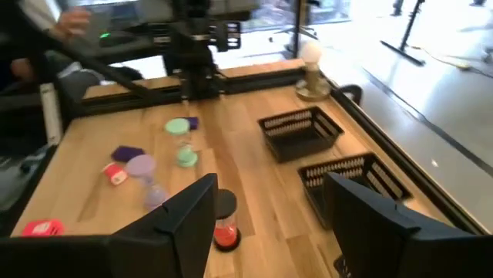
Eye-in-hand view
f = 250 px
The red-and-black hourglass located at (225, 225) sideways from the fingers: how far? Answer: Left 4.8 centimetres.
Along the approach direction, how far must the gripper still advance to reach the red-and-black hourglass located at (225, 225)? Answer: 18.6 centimetres.
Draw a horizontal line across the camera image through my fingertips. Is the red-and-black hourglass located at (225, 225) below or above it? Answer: Below.
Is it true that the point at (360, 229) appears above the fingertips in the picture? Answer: No.
